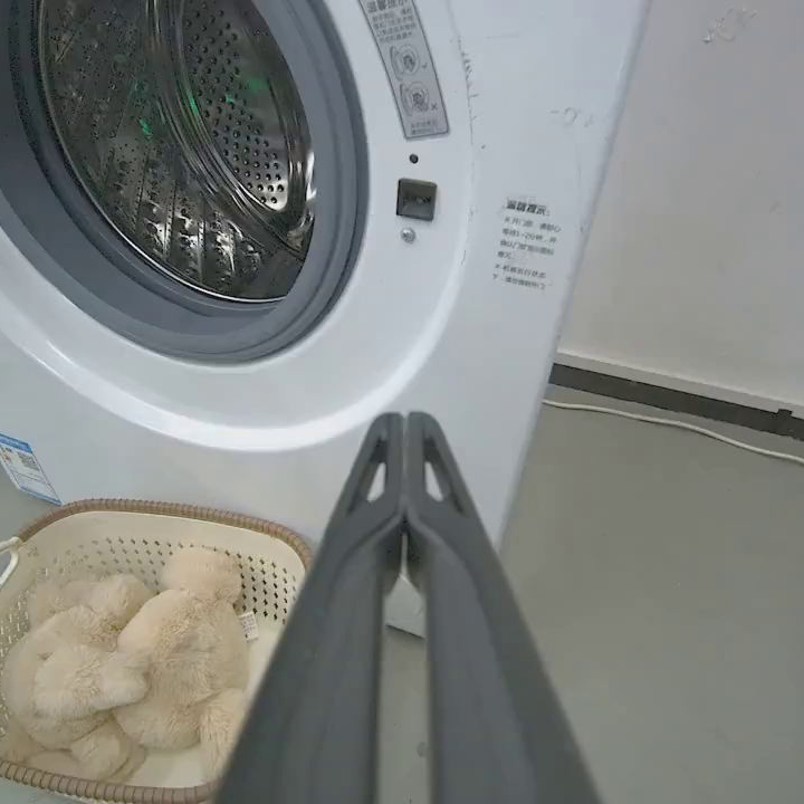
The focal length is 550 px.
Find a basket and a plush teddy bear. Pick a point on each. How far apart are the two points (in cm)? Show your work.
Basket: pixel (104, 534), depth ≈ 55.9 cm
Plush teddy bear: pixel (183, 632), depth ≈ 48.5 cm
Gap in the image plane ≈ 13.0 cm
Depth gap = 55.9 - 48.5 = 7.4 cm
Distance = sqrt(gap in the image plane^2 + depth gap^2) = sqrt(13.0^2 + 7.4^2) = 15.0 cm
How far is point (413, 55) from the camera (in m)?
0.27
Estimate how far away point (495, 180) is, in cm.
27.9
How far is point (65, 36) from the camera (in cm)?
44.9
